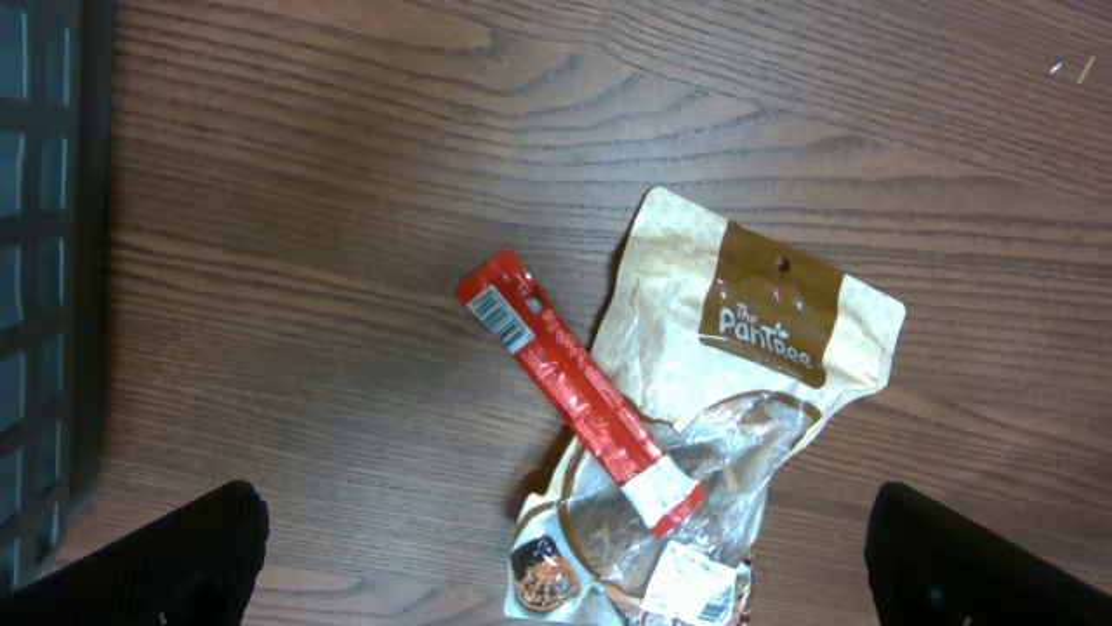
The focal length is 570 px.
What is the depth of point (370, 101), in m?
0.244
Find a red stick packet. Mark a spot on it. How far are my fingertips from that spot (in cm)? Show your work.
Where the fingertips would meet: at (553, 514), depth ≈ 9.5 cm
Red stick packet: at (499, 293), depth ≈ 26.4 cm
Ahead = object depth − fingertip depth = 26.4 − 9.5 = 16.9 cm
Right of the fingertips ≈ -2.7 cm
Down from the fingertips ≈ -4.4 cm
Total distance = √(ahead² + right² + down²) = √(16.9² + (-2.7)² + (-4.4)²) = 17.7 cm
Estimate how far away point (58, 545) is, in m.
0.232
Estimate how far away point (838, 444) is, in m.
0.313
